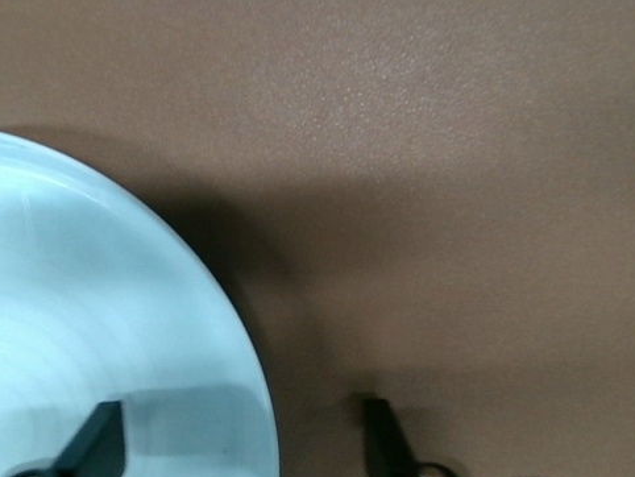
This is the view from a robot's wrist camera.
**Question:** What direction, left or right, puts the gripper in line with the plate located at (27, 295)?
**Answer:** Left

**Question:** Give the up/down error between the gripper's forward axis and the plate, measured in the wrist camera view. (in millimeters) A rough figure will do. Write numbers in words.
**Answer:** Up forty-two millimetres

